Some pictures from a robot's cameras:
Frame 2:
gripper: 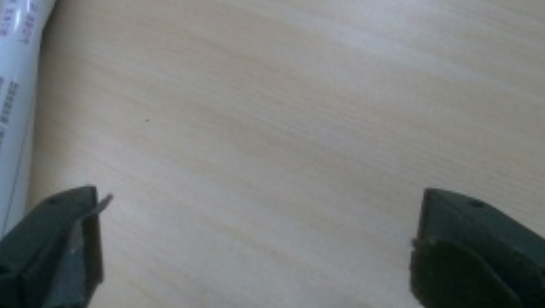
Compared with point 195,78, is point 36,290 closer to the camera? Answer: yes
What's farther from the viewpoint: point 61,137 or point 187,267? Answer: Point 61,137 is deeper.
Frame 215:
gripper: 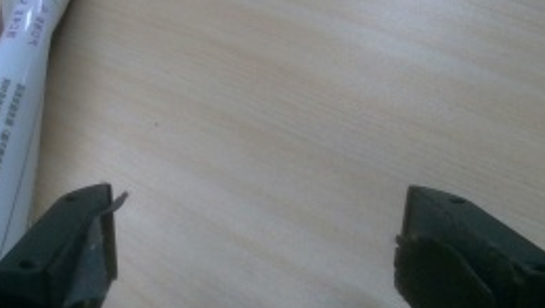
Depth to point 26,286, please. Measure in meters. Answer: That's 0.057m.
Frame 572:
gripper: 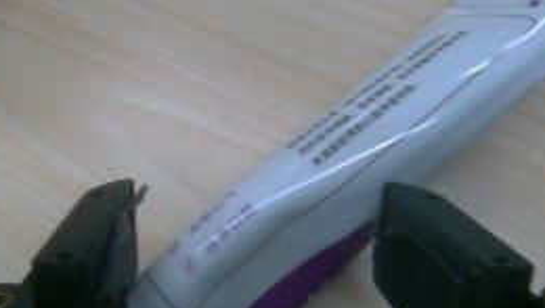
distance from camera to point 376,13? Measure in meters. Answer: It's 0.153m away.
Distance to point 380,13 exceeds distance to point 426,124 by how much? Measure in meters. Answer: The gap is 0.044m.
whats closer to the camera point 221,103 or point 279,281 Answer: Point 279,281 is in front.
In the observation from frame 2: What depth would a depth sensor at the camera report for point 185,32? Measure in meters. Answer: Depth: 0.192m.
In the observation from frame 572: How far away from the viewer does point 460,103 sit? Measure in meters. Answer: 0.111m from the camera.
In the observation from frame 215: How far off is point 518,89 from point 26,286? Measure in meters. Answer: Just about 0.172m.
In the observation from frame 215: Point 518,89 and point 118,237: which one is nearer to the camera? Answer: It's point 118,237.
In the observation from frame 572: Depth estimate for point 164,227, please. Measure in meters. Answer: That's 0.130m.
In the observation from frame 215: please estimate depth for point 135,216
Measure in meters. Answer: 0.142m, roughly.
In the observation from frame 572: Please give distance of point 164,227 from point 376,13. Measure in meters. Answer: roughly 0.095m
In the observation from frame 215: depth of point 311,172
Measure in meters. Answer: 0.153m or so.
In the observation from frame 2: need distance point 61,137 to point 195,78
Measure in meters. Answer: Just about 0.056m.
